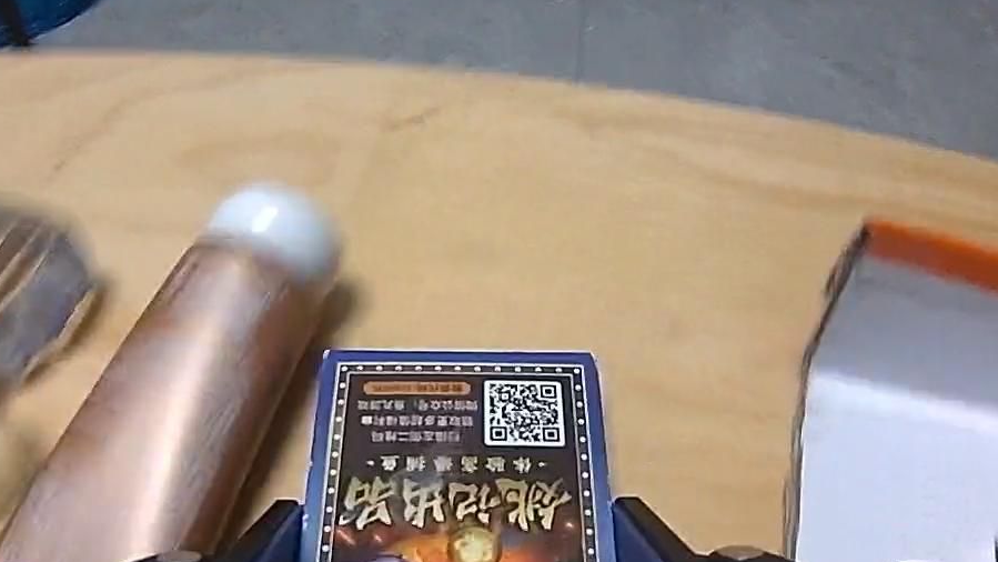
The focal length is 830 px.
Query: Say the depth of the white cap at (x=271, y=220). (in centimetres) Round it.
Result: 17 centimetres
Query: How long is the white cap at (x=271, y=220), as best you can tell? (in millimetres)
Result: 28 millimetres
